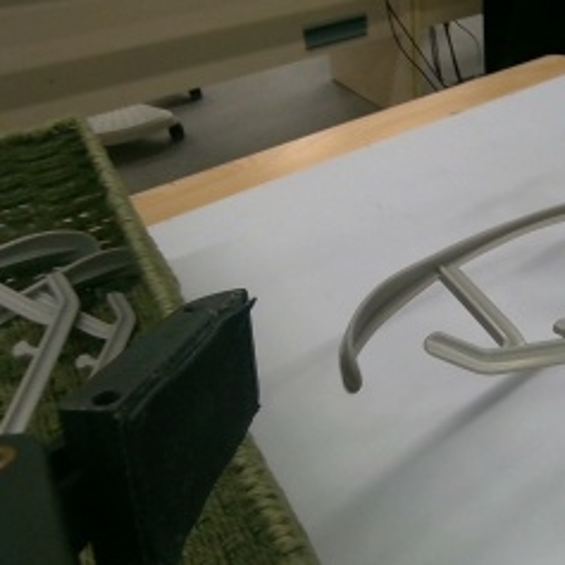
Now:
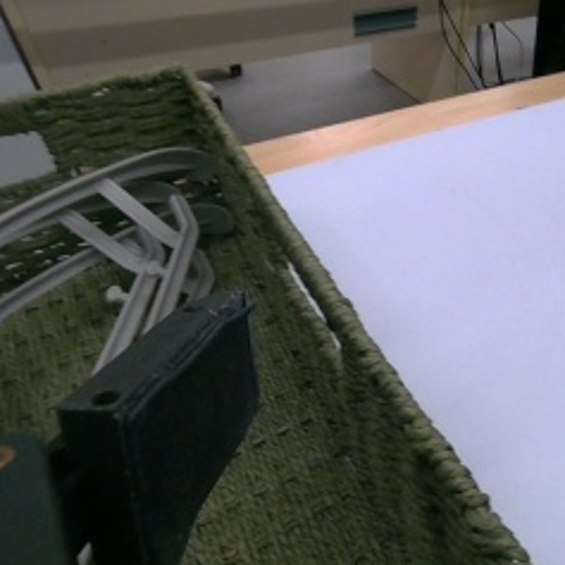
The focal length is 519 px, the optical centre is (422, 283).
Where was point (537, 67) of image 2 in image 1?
[488, 64]
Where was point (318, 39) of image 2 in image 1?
[269, 56]
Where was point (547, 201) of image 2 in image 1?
[474, 207]
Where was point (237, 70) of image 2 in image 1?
[196, 93]
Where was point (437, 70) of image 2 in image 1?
[394, 75]
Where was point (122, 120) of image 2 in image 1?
[22, 176]
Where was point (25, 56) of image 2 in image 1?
out of view
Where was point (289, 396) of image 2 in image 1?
hidden
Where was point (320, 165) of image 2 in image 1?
[249, 193]
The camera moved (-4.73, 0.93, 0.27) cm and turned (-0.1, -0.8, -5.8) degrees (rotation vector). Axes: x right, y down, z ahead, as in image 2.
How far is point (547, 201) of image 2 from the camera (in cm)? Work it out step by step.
Match in image 1: (474, 207)
Lens distortion: small
Without the rotation = (474, 207) rotated by (0.1, 0.8, 5.8) degrees = (489, 212)
Parallax in x = 489 - 547 = -58 px
Pixels from centre = 489 - 422 = 67 px
Depth = (focal length × move right - pixels from centre × move ahead) / parallax = (519 × (-4.73) - 67 × 0.27) / (-58) = (-2454.87 - 18.09) / (-58) = -2472.96 / (-58) = 42.6 cm
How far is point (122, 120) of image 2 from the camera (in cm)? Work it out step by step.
Match in image 1: (22, 176)
Lens distortion: too large to triangulate
Depth ≈ 30.4 cm
